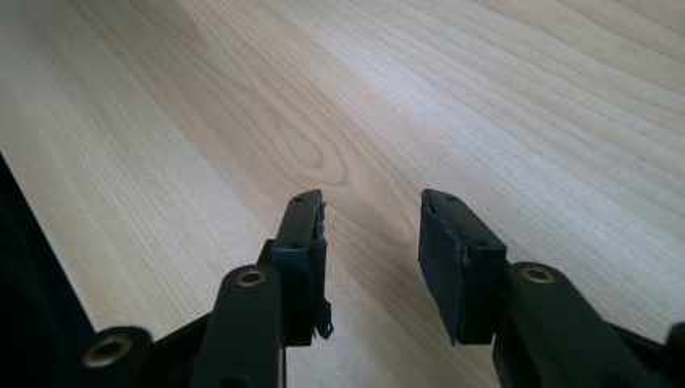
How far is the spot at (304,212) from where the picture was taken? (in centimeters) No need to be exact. Approximately 9 centimeters.
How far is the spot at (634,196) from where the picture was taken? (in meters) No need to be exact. Approximately 0.12 meters.
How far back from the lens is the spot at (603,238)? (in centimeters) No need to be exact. Approximately 12 centimeters.
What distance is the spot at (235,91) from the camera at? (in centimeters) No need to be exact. Approximately 17 centimeters.
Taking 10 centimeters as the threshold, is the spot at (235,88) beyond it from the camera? Yes.
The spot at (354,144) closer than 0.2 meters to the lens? Yes.
